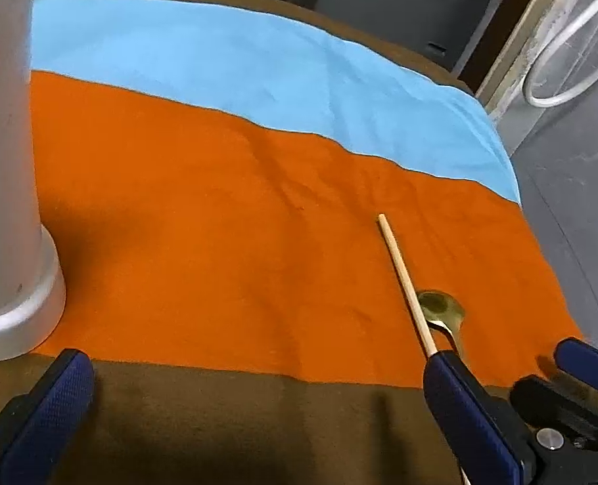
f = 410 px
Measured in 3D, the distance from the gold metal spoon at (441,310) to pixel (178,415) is 0.133 metres.
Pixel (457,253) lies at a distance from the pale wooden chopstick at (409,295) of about 0.062 metres.
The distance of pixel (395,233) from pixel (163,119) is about 0.140 metres.
